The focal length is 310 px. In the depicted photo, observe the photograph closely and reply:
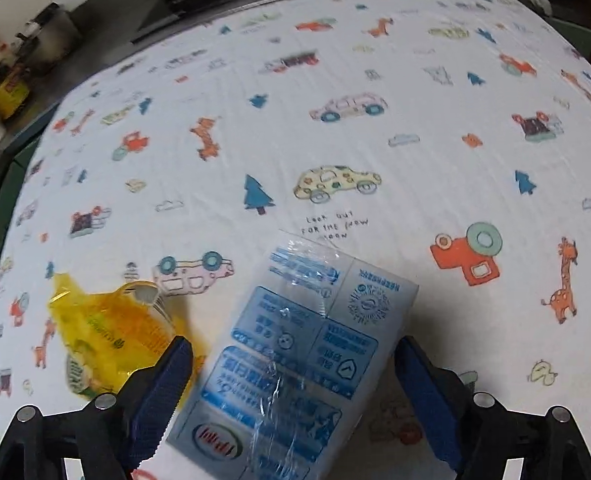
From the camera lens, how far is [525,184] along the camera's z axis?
0.153 metres

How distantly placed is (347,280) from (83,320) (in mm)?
125

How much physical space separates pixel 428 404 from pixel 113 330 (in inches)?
5.31

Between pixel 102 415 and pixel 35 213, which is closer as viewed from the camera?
pixel 102 415

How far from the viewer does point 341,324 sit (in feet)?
0.319

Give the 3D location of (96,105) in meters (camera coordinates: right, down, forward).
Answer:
(-0.269, -0.189, 0.321)

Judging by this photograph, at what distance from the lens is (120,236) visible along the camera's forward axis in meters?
0.204

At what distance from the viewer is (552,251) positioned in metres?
0.133

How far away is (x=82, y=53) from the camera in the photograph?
0.559m

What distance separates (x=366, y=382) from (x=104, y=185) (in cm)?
26.4

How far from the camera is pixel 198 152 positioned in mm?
219

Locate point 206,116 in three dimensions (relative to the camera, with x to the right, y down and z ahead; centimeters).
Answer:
(-7.5, -10.7, 23.7)

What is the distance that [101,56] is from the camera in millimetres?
471

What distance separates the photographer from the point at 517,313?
12.6cm

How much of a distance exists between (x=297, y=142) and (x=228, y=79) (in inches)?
4.71

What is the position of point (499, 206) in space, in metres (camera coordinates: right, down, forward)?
(0.122, -0.022, 0.152)

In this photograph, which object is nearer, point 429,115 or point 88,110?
point 429,115

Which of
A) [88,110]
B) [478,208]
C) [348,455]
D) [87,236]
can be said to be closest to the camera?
[348,455]

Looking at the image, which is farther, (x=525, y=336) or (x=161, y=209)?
(x=161, y=209)

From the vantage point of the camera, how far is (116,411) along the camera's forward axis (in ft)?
0.198

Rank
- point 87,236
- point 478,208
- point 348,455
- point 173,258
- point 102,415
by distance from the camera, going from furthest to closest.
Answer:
1. point 87,236
2. point 173,258
3. point 478,208
4. point 348,455
5. point 102,415

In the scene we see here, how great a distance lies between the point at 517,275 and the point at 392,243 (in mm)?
76

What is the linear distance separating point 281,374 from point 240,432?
0.087 feet
